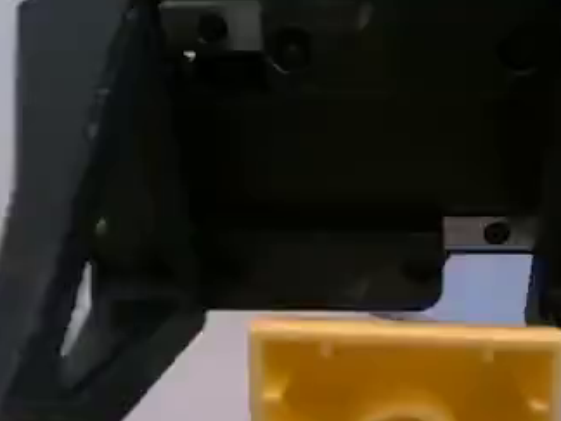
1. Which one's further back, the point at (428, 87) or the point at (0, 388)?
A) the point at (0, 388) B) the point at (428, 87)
B
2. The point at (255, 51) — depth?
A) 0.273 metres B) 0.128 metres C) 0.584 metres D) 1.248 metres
B
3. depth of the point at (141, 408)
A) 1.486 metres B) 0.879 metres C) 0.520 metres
C
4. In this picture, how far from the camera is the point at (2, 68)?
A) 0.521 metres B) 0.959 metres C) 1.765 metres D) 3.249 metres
A
